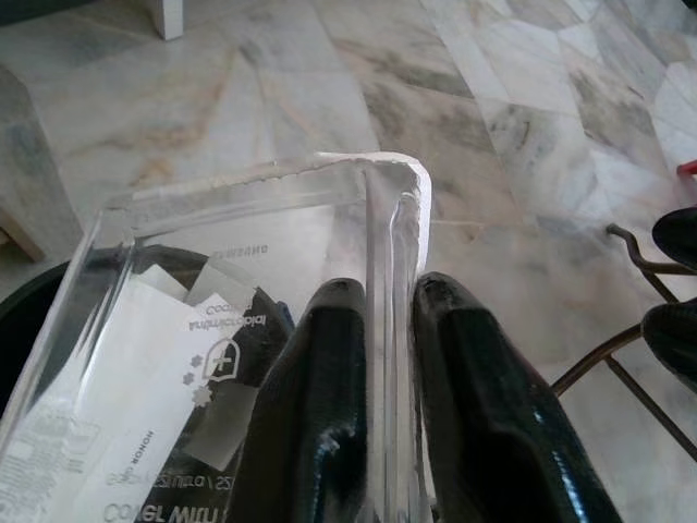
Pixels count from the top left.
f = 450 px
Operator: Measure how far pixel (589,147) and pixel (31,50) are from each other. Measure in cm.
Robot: 125.0 centimetres
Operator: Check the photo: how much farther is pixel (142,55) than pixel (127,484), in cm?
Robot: 71.3 centimetres
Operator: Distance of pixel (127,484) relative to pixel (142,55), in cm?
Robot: 90.5 centimetres
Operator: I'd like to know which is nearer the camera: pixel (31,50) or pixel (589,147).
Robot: Pixel (31,50)
